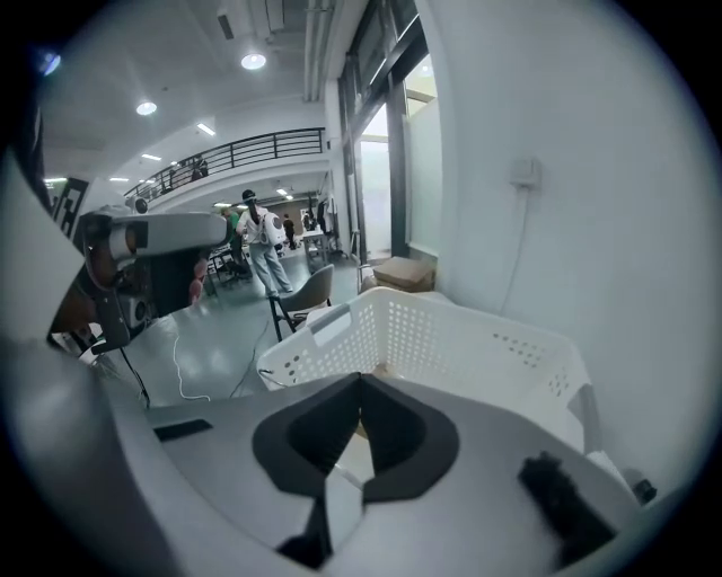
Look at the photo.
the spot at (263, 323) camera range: 1.91 m
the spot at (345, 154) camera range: 3.26 m
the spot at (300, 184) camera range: 4.73 m
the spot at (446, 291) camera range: 0.79 m
